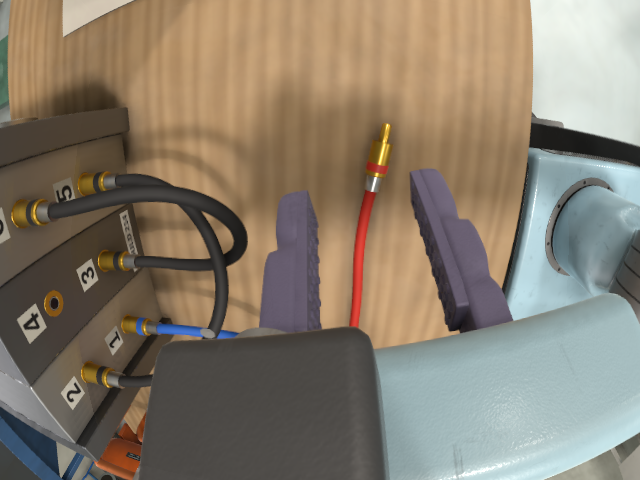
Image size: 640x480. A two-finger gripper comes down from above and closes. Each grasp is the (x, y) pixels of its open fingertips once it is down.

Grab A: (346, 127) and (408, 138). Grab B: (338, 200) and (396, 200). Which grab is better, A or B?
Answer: B

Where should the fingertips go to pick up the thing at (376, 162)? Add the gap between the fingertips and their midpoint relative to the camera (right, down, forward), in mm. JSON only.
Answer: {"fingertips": [[343, 234], [377, 238]], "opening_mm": 32, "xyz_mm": [37, -3, 291]}

